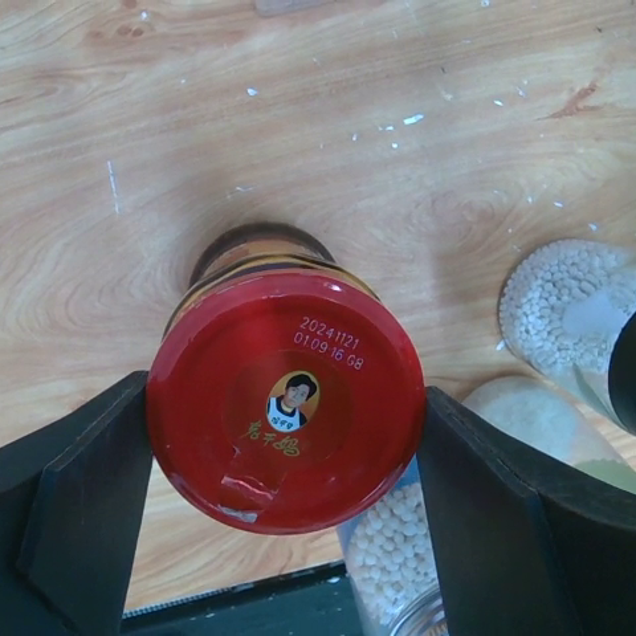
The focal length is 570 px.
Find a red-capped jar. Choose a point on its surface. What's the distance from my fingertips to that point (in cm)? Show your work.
Where the fingertips would meet: at (285, 395), depth ≈ 14.9 cm
Red-capped jar: at (288, 394), depth ≈ 13.2 cm
Forward = object depth - fingertip depth = 13.2 - 14.9 = -1.7 cm
Right of the fingertips ≈ 0.1 cm
Down from the fingertips ≈ -0.2 cm
Total distance = √(forward² + right² + down²) = √((-1.7)² + 0.1² + (-0.2)²) = 1.7 cm
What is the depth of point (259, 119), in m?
0.242
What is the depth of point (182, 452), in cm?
13.2
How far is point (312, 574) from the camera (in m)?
0.306
